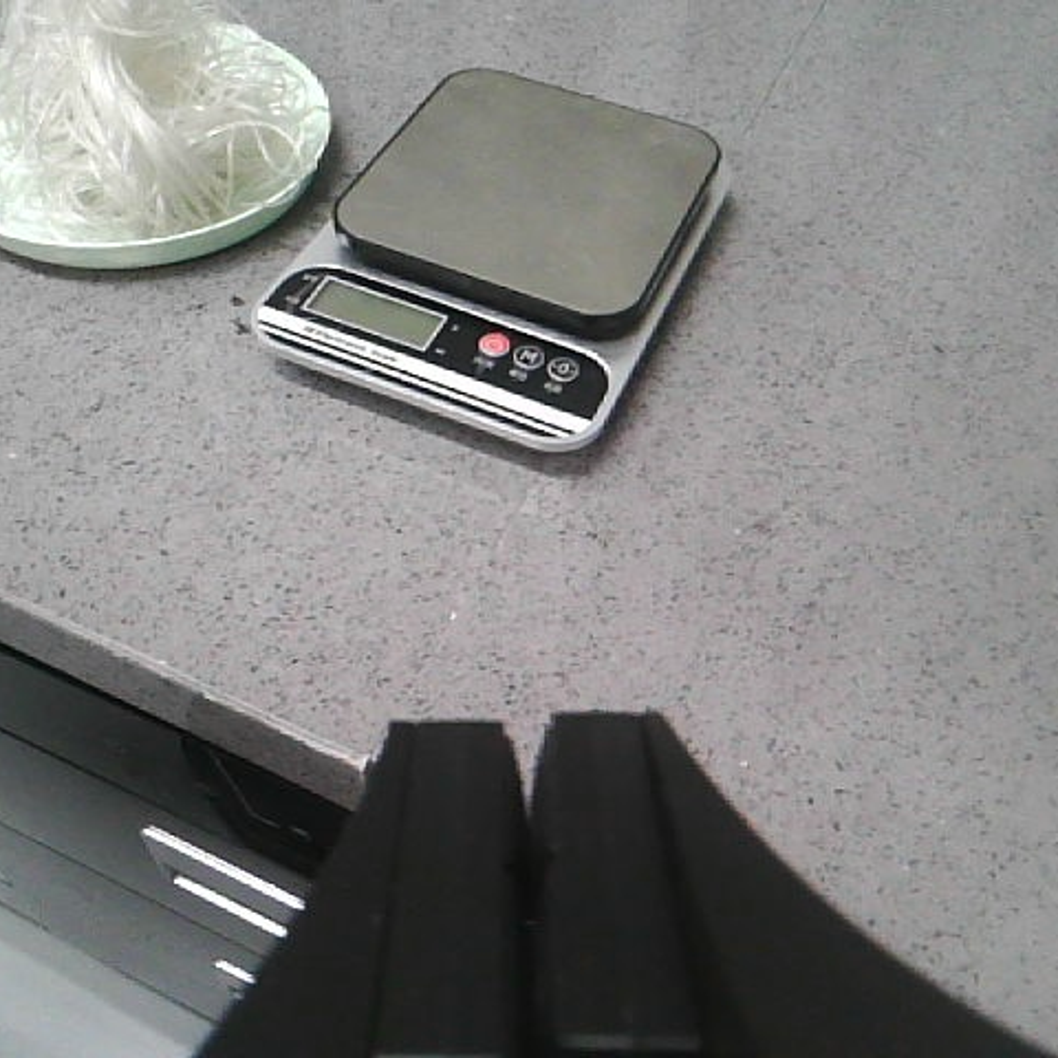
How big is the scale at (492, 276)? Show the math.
True size ≈ 14.2 cm
Opposite edges: (344, 192), (666, 307)
Apparent size = sqrt((666 - 344)^2 + (307 - 192)^2) = 342 px
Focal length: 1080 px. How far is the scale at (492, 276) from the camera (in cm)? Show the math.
Depth = focal length * true size / apparent size = 1080 * 14.2 / 342 = 44.8 cm
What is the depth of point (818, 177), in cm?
54.0
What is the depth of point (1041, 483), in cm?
42.0
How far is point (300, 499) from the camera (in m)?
0.40
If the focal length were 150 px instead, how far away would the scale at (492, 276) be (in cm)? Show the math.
Depth = focal length * true size / apparent size = 150 * 14.2 / 342 = 6.2 cm
